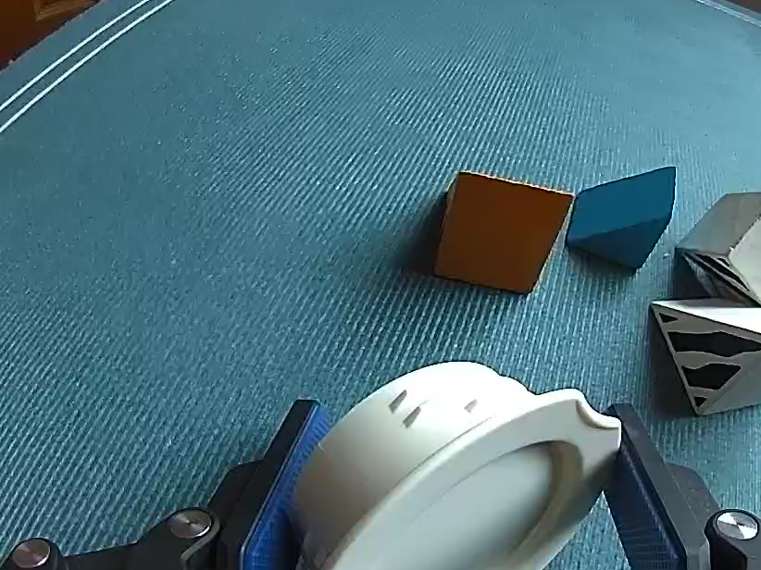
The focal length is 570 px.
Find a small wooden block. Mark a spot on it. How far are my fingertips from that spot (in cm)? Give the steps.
Where the fingertips would meet: pixel (459, 411), depth ≈ 13.1 cm
Small wooden block: pixel (503, 227), depth ≈ 14.9 cm
Ahead = object depth − fingertip depth = 14.9 − 13.1 = 1.8 cm
Right of the fingertips ≈ 1.2 cm
Down from the fingertips ≈ -4.4 cm
Straight-line distance = √(ahead² + right² + down²) = √(1.8² + 1.2² + (-4.4)²) = 4.9 cm
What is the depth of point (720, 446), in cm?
14.3
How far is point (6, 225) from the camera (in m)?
0.146
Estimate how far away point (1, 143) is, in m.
0.170
